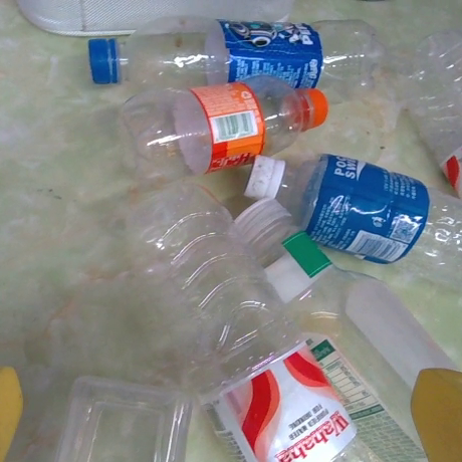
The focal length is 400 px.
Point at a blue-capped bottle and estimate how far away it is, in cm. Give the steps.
Pixel: (181, 52)
Endpoints: (89, 52), (379, 58)
Apparent size = √((379 − 89)² + (58 − 52)²) = 290 px
True size ≈ 22.9 cm
Distance from the camera = focal length × true size ÷ apparent size = 400 × 22.9 ÷ 290 = 31.6 cm
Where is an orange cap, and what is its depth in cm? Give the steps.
Pixel: (312, 97)
Endpoints: (311, 89), (316, 126)
Apparent size = √((316 − 311)² + (126 − 89)²) = 37 px
True size ≈ 2.7 cm
Distance from the camera = focal length × true size ÷ apparent size = 400 × 2.7 ÷ 37 = 29.2 cm
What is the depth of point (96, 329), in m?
0.237
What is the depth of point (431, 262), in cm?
25.2
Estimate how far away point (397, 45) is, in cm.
41.7
